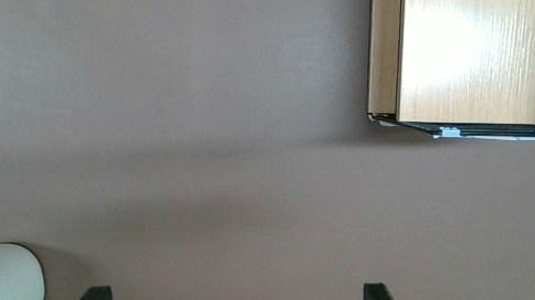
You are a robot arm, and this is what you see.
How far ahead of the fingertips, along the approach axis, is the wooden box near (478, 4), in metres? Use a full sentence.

Moving straight along its axis, the tool tip reaches the level of the wooden box near (478, 4) after 0.309 metres.

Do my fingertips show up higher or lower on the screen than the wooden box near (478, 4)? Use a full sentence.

In the picture, the fingertips appear lower than the wooden box near (478, 4).

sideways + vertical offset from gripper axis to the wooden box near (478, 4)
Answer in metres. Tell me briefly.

Shift 0.228 metres to the right and 0.154 metres up.

